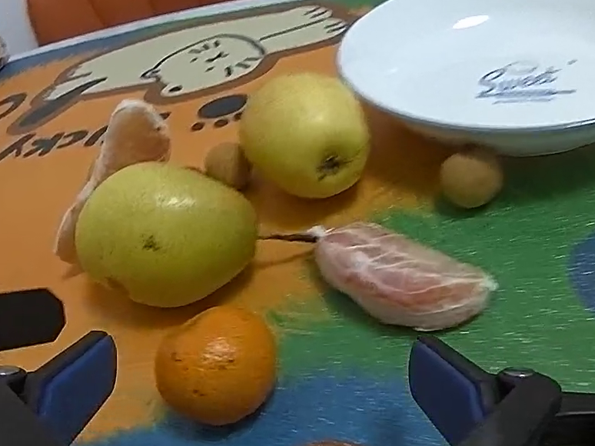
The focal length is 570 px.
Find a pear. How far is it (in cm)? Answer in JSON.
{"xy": [164, 234], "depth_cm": 22.1}
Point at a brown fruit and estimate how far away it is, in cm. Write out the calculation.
Location: (472, 176)
Opposite edges: (471, 147), (471, 208)
Apparent span = 208 - 147 = 61 px
Actual span ≈ 2.6 cm
Distance from the camera = focal length * actual span / apparent span = 570 * 2.6 / 61 = 24.3 cm
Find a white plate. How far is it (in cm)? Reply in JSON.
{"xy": [514, 61], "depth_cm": 31.9}
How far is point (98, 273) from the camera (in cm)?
23.9
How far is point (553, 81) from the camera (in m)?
0.291
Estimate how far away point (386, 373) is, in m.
0.194
